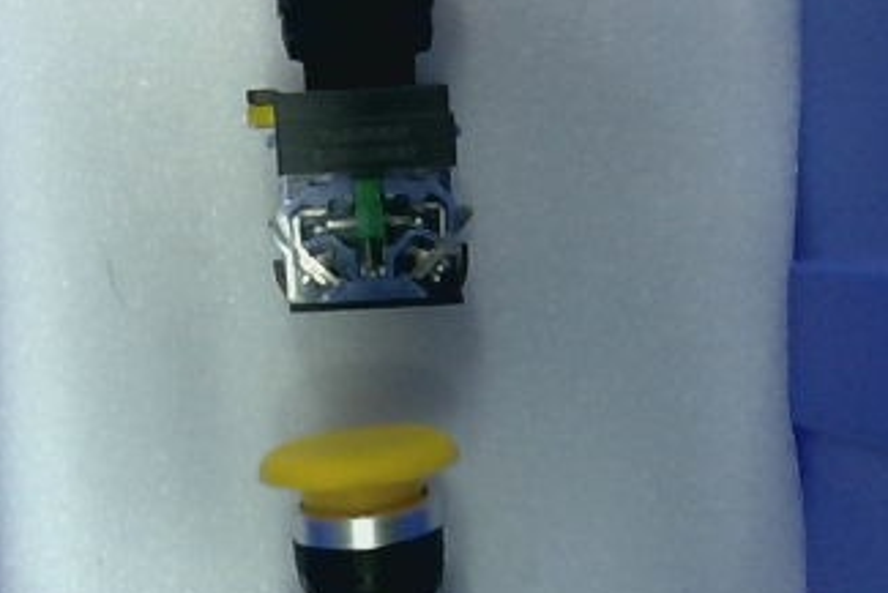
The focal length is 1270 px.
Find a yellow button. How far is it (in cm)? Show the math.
Position in the image: (362, 468)
Endpoints: (266, 481), (451, 462)
Size in the image = √((451 − 266)² + (481 − 462)²) = 186 px
Actual size ≈ 3.5 cm
Depth = focal length × actual size ÷ size in the image = 1270 × 3.5 ÷ 186 = 23.9 cm
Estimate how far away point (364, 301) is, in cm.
23.1
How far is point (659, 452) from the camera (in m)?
0.260
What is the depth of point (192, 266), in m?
0.259
